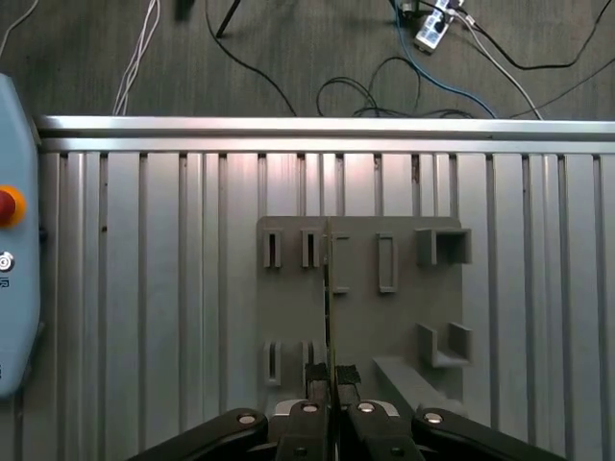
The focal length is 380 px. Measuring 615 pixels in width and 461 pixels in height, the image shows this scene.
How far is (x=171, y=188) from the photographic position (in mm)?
384

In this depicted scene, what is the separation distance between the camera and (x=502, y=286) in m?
0.39

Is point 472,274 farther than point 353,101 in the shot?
No

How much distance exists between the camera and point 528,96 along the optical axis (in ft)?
4.20

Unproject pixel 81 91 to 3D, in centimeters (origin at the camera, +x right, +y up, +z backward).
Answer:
(-72.8, 46.9, -122.1)

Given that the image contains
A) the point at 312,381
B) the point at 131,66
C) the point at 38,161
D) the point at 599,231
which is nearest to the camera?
the point at 312,381

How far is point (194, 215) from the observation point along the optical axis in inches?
15.11

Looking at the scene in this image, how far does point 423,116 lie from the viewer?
1.25m

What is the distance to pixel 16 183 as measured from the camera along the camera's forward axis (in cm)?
33.6

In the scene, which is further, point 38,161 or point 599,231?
point 599,231

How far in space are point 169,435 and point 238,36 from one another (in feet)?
4.00

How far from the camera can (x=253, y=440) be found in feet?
0.33

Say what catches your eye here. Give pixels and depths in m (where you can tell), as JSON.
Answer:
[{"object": "ram", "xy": [329, 299]}, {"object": "grey holder", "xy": [394, 318], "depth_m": 0.381}]

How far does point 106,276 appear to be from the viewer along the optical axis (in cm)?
37.7

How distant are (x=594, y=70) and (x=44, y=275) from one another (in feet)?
5.49

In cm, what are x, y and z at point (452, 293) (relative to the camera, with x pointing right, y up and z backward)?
(14.8, -5.8, -38.5)

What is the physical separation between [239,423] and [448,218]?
33.7 cm

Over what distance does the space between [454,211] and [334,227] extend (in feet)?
0.42
